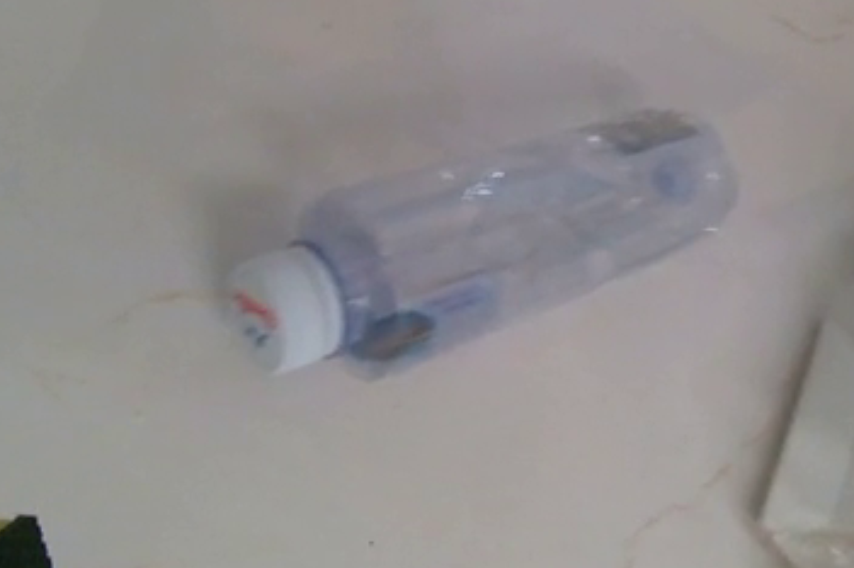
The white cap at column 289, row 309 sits 0.242 meters from the camera.
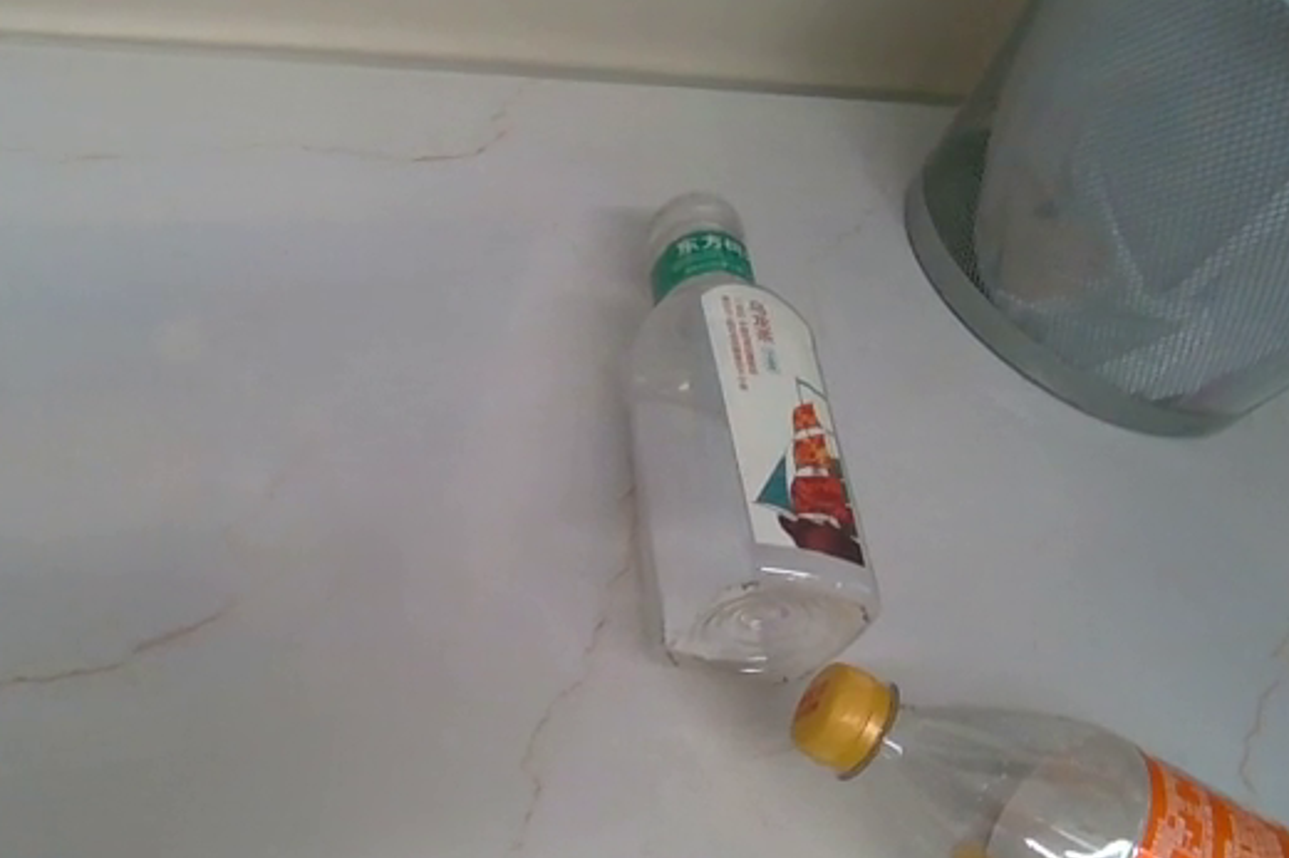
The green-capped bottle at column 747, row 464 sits 0.290 meters from the camera.
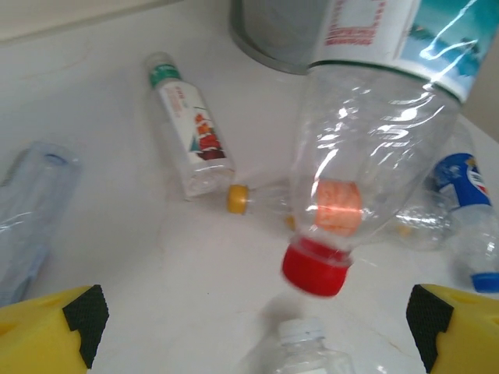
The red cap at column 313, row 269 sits 0.143 meters from the camera.
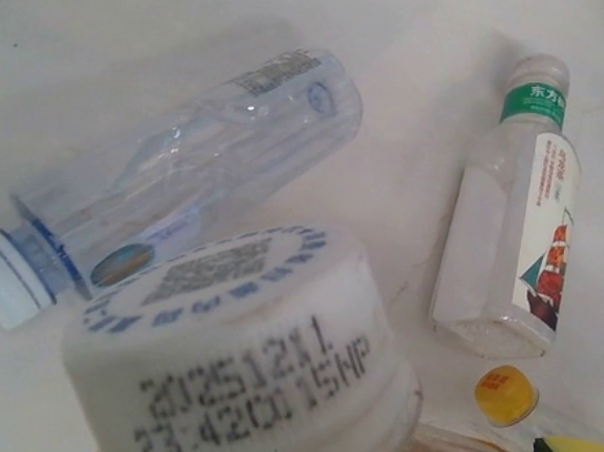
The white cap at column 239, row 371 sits 0.056 meters from the camera.
